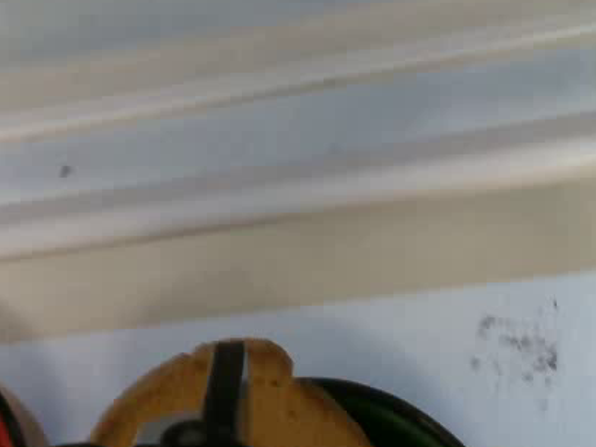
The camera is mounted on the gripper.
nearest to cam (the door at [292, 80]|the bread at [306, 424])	The door
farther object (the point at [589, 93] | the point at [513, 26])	The point at [589, 93]
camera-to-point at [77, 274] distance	17.0 inches
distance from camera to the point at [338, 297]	15.7 inches
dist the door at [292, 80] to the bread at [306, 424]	4.8 inches
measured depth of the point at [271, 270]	16.2 inches
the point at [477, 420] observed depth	14.6 inches
